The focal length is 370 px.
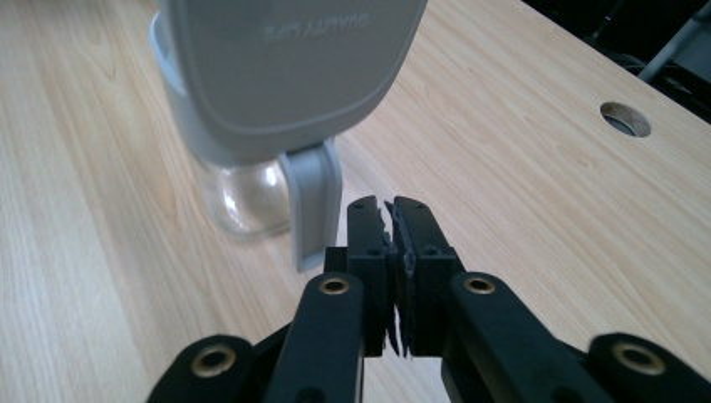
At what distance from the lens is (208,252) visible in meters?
0.209

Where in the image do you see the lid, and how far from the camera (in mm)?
(285, 68), 104 mm

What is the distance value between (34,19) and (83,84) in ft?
0.320

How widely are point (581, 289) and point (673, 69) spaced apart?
1.792 m

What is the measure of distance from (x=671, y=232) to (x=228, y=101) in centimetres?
32.8

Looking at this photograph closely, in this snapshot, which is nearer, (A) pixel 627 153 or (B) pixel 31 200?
(B) pixel 31 200

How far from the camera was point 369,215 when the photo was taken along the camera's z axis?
97 millimetres

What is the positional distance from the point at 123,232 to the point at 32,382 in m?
0.079

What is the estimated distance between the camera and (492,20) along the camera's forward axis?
1.399ft

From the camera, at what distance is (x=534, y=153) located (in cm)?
30.2

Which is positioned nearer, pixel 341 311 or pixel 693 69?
pixel 341 311

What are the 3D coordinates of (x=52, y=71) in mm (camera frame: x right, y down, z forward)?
(-228, -98, 273)

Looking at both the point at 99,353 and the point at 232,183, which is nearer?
the point at 99,353

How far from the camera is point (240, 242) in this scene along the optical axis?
21.5cm

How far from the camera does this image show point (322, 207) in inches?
6.24

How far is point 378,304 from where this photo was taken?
0.078 m

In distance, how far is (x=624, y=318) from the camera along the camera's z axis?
0.225 m

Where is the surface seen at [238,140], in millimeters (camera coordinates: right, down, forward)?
(-38, -20, 119)
